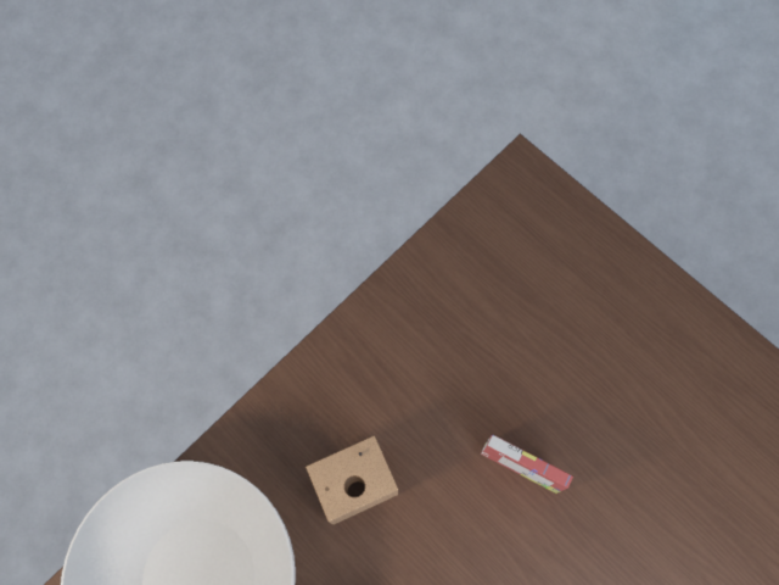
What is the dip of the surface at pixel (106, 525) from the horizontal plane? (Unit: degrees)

67

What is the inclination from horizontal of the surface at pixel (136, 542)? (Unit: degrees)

37

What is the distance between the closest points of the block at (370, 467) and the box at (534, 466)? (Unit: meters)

0.111

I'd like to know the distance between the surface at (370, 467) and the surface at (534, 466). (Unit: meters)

0.184

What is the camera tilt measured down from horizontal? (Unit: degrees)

72

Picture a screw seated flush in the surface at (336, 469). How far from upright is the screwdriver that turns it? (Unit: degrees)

0

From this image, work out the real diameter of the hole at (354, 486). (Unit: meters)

0.025

